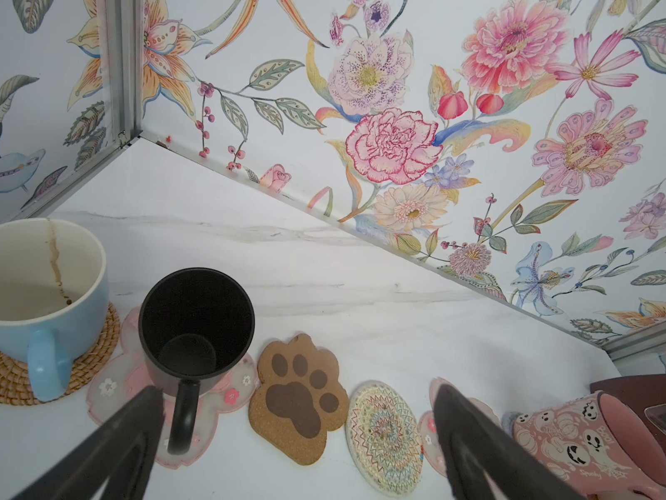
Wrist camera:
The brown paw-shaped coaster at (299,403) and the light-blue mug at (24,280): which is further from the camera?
the brown paw-shaped coaster

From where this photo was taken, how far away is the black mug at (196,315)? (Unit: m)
0.283 m

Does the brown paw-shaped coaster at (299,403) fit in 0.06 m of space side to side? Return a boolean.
false

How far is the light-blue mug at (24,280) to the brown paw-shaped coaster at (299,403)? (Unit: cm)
27.9 cm

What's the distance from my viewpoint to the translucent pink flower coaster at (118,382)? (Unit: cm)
26.1 cm

